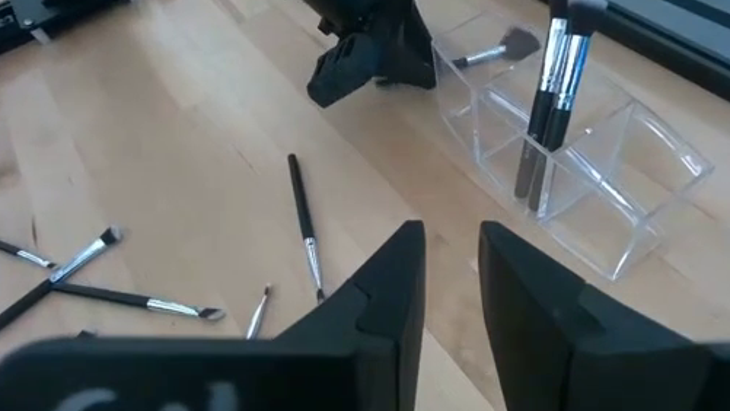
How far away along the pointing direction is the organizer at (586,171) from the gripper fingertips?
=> about 21.8 cm
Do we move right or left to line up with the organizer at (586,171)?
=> right
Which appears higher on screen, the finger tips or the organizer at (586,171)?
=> the organizer at (586,171)
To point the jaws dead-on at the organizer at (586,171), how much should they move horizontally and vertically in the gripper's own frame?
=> right 11.4 cm; down 6.4 cm
